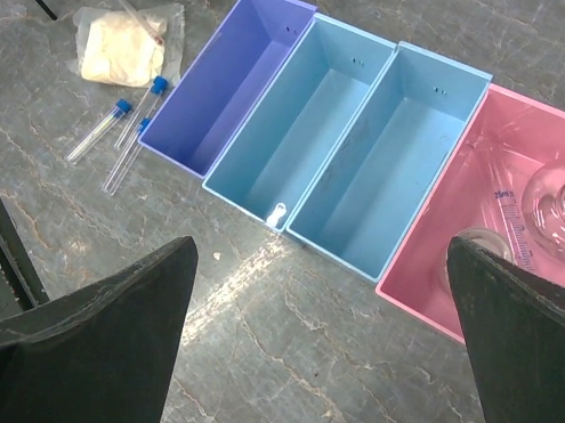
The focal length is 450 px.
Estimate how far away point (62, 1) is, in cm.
53.1
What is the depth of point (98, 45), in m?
0.455
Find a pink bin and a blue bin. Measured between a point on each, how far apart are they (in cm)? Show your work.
Pink bin: at (540, 133), depth: about 32.8 cm
Blue bin: at (357, 211), depth: about 37.5 cm
Difference across the image: about 14.4 cm
Depth difference = 37.5 - 32.8 = 4.7 cm
Distance = sqrt(difference across the image^2 + depth difference^2) = sqrt(14.4^2 + 4.7^2) = 15.1 cm
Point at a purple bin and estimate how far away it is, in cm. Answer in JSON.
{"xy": [231, 73], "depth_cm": 41.6}
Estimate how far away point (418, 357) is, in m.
0.335
